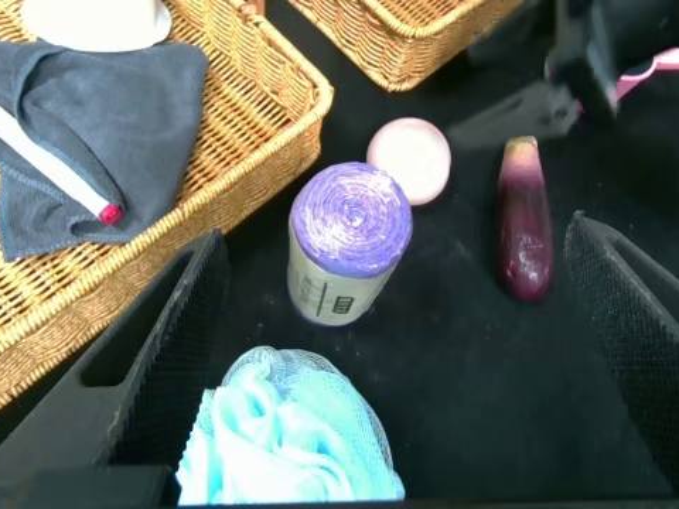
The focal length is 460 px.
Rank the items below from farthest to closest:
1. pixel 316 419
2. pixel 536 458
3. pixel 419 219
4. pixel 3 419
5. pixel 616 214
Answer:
pixel 616 214 → pixel 419 219 → pixel 536 458 → pixel 3 419 → pixel 316 419

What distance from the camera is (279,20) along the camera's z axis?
418mm

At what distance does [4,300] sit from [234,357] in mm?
147

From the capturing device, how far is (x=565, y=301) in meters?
0.36

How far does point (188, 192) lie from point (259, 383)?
16.4 centimetres

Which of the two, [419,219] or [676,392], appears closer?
[676,392]

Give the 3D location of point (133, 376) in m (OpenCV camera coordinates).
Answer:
(-0.032, 0.019, 0.073)

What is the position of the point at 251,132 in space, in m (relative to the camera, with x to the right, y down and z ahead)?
(-0.069, -0.096, 0.361)

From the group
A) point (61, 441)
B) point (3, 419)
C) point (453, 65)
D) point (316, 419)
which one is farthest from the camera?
point (453, 65)

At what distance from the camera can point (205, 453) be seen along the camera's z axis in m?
0.21

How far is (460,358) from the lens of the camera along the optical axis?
0.33 metres

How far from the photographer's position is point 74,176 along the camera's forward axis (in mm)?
299

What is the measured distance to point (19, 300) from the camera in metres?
0.30

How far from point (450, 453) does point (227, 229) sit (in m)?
0.22

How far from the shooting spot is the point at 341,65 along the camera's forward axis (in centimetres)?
41.1

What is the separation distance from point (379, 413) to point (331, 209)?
0.15 meters

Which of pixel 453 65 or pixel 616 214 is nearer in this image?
pixel 616 214

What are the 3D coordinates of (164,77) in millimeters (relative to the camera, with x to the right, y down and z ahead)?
(-131, -134, 348)

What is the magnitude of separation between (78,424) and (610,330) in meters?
0.10

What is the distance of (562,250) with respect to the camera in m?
0.38

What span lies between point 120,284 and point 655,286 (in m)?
0.27

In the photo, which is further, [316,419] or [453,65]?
[453,65]

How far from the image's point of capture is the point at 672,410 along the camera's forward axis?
81 mm
